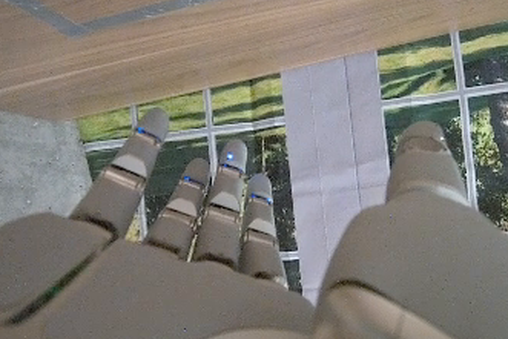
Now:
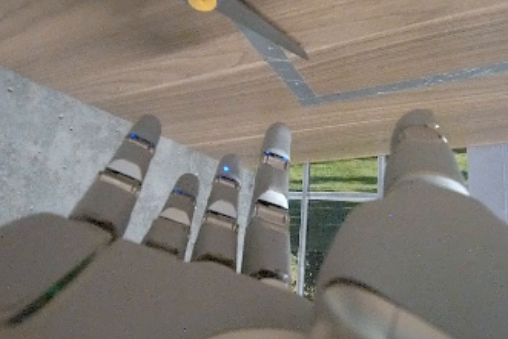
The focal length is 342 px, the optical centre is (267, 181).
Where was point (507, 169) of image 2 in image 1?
[314, 89]
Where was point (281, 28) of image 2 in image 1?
out of view
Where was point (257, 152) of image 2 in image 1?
[62, 99]
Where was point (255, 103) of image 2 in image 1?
[5, 37]
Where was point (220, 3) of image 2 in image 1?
out of view
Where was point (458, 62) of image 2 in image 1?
out of view
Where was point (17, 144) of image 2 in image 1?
out of view
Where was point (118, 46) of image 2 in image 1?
out of view
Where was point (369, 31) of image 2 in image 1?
out of view
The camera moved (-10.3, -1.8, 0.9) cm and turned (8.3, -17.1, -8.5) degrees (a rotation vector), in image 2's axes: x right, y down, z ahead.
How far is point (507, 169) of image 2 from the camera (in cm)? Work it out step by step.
Match in image 1: (314, 89)
Lens distortion: small, but non-square pixels can throw off triangulation
Depth ≈ 49.6 cm
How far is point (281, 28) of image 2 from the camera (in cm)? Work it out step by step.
Match in image 1: out of view, so can't triangulate
Depth ≈ 24.1 cm
